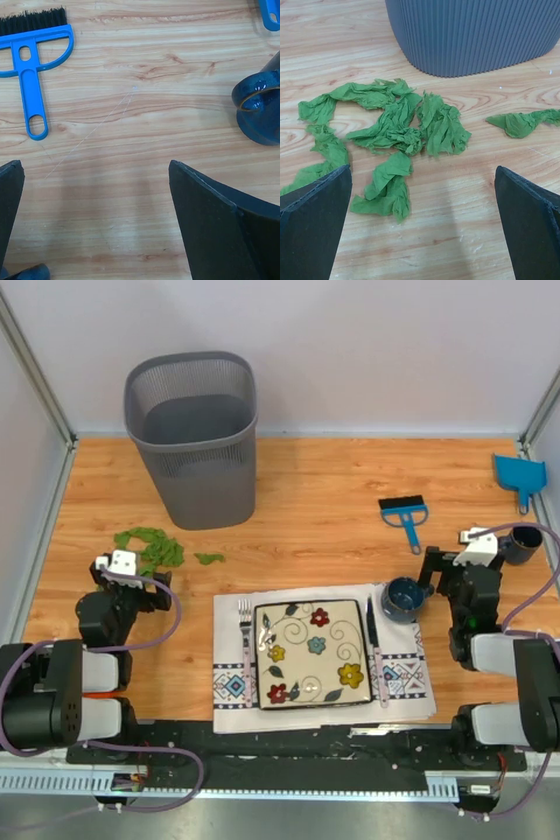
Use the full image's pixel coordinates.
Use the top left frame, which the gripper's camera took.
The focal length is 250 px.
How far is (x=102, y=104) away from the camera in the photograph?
9.26 inches

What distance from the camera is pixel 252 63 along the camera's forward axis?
0.933 feet

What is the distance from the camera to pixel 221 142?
24.0cm

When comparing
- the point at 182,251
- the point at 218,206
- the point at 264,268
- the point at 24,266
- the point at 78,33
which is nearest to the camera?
the point at 264,268

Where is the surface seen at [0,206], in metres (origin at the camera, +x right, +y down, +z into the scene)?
(-0.065, 0.031, 0.108)

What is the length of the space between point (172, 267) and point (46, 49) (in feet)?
0.766

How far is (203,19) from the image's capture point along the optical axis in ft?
0.992

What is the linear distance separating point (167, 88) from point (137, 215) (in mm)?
126

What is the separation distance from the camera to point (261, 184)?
0.229 meters

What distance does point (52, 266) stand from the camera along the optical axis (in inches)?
6.84

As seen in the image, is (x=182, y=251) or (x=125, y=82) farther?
(x=125, y=82)

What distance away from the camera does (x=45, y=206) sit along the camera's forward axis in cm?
18.9

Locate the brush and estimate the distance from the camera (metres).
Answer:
(23,43), 0.244 metres

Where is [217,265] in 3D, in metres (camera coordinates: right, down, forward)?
(0.028, 0.046, 0.099)

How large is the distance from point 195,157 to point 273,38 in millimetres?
178

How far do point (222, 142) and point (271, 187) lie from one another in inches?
2.06

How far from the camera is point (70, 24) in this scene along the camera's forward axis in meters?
0.258
